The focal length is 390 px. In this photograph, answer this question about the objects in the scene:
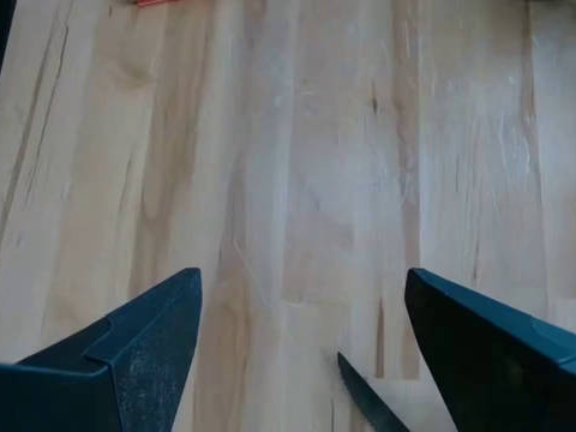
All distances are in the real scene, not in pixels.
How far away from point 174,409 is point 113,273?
15.6 cm

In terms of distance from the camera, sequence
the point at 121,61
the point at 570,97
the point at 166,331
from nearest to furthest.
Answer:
the point at 166,331 < the point at 121,61 < the point at 570,97

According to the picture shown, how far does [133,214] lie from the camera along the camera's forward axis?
22.9 cm

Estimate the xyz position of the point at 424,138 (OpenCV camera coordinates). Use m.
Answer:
(0.091, -0.052, 0.267)

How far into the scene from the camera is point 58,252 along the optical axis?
21.8cm

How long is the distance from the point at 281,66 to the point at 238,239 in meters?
0.120

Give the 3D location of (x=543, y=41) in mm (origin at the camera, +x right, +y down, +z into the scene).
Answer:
(189, -130, 296)

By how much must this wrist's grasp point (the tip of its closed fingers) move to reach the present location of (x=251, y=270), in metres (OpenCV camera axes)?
(-0.027, 0.014, 0.124)

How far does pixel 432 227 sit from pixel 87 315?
217 millimetres

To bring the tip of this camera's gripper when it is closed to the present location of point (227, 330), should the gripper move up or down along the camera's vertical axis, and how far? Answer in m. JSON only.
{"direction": "down", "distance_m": 0.048}

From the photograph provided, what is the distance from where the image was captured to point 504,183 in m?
0.269

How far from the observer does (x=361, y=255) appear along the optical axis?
24.5cm

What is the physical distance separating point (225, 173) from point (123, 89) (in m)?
0.085

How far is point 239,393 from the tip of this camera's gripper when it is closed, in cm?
14.1

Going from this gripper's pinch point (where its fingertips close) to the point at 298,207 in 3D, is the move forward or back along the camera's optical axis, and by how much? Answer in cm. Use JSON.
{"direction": "forward", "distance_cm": 13.5}

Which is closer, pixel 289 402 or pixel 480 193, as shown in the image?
pixel 289 402

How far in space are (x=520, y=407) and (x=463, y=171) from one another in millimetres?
224

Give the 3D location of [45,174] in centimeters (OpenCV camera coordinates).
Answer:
(-14.6, -2.5, 22.5)

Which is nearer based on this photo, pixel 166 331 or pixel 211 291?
pixel 166 331

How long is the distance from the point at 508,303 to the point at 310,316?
0.129 meters

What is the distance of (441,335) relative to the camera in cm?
8.9

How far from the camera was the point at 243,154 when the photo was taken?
24.6cm

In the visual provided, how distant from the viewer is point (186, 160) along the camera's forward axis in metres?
0.240

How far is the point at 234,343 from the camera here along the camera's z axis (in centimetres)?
22.4

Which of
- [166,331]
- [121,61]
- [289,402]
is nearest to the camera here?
[166,331]

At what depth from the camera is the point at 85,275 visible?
0.716 ft
